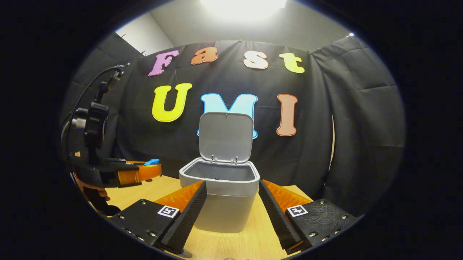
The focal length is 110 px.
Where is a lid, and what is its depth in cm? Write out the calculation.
Position in the image: (225, 127)
Endpoints: (199, 136), (252, 138)
Apparent span = √((252 - 199)² + (138 - 136)²) = 53 px
Real span ≈ 19.1 cm
Distance = focal length × real span / apparent span = 110 × 19.1 / 53 = 39.6 cm
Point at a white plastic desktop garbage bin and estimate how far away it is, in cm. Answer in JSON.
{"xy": [222, 167], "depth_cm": 41.9}
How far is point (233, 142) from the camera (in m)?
0.408
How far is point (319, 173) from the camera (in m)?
0.643
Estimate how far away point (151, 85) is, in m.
0.641
